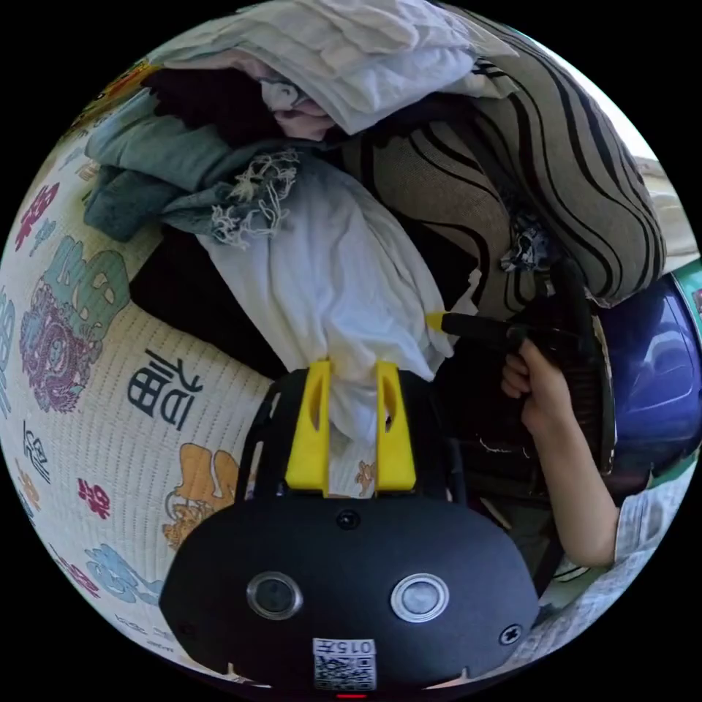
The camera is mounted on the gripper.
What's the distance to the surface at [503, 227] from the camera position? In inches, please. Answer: 7.6 inches.
